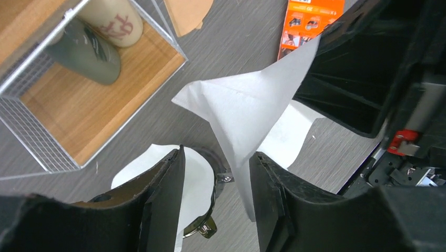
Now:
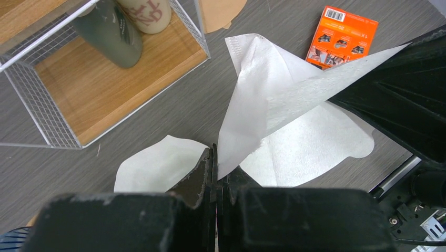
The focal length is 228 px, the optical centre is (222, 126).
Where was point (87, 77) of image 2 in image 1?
[72, 99]
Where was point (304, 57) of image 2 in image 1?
[278, 44]
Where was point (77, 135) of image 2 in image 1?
[73, 157]
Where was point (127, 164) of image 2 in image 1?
[119, 177]
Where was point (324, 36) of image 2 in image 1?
[294, 20]
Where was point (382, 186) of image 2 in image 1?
[373, 156]
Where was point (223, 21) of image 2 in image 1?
[194, 21]
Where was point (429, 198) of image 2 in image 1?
[417, 160]
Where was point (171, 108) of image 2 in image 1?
[159, 115]
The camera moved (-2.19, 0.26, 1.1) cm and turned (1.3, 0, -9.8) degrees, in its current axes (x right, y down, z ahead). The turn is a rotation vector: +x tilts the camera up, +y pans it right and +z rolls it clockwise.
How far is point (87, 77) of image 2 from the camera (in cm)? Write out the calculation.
In image 1: (72, 99)
Lens distortion: small
Without the rotation = (72, 99) rotated by (-1.3, 0, 9.8) degrees = (79, 79)
Disparity in x = 79 - 87 = -8 px, too small to triangulate
Depth ~ 43.6 cm
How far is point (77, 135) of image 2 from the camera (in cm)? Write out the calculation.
In image 1: (73, 157)
Lens distortion: small
Without the rotation = (73, 157) rotated by (-1.3, 0, 9.8) degrees = (69, 136)
Disparity in x = 69 - 77 = -8 px, too small to triangulate
Depth ~ 42.3 cm
